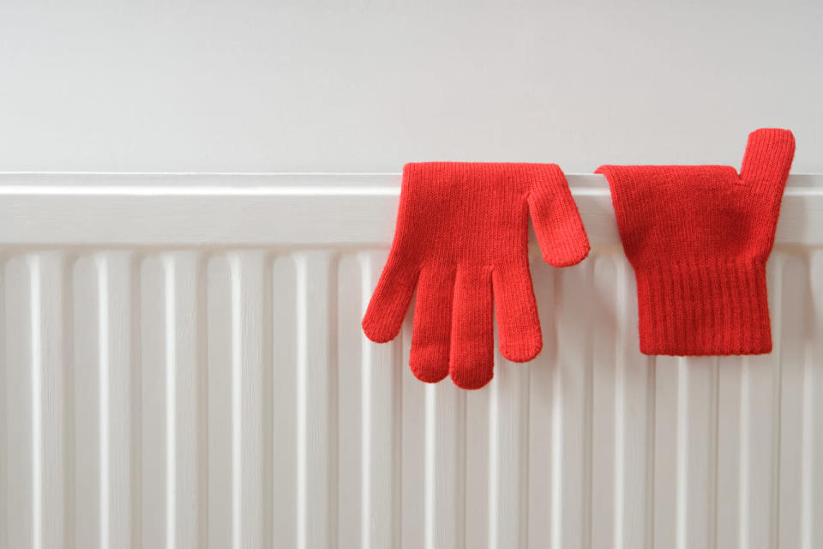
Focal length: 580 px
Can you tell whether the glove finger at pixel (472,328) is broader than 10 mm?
yes

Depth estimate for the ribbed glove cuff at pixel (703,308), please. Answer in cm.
approx. 33.6 cm

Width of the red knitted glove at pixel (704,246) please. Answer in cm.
approx. 8.7 cm

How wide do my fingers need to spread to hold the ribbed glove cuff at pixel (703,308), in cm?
approx. 7.5 cm

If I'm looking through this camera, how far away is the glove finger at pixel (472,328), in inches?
approx. 12.7 in

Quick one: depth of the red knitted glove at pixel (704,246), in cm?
approx. 33.8 cm

